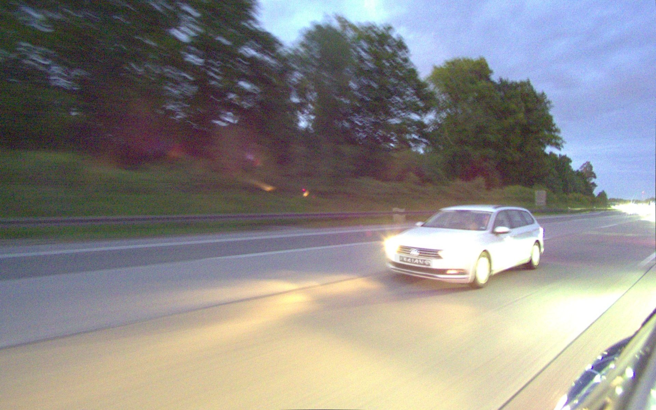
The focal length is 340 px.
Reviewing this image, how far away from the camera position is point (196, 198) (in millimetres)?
20263

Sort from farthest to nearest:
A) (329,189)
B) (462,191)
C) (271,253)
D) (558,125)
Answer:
(558,125), (462,191), (329,189), (271,253)

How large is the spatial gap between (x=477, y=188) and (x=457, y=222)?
46.1 meters

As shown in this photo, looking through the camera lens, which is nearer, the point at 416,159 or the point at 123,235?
the point at 123,235

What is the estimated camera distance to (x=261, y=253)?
990 cm

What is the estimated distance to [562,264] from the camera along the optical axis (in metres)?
8.40

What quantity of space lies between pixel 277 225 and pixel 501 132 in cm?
6169

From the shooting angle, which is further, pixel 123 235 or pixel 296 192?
pixel 296 192

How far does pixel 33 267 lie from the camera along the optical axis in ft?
25.0

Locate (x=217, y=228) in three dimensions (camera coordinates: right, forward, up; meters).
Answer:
(-5.14, 16.35, -1.27)

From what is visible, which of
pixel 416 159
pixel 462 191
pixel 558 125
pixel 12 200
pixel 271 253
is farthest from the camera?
pixel 558 125

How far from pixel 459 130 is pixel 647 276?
6236 centimetres

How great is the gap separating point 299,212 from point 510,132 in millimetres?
60674

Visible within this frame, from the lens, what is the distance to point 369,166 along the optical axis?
47.1m

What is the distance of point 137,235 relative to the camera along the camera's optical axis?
13.8 meters

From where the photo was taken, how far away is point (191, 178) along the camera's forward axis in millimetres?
20951

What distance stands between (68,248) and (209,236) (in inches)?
198

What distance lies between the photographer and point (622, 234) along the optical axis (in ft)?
53.3

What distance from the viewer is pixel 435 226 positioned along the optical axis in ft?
24.0

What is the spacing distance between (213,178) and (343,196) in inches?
438

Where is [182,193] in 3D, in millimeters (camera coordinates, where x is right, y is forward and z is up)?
(-8407, 20223, 417)

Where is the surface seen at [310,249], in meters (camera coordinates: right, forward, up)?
(-0.44, 10.78, -1.47)

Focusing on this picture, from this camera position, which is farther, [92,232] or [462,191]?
[462,191]
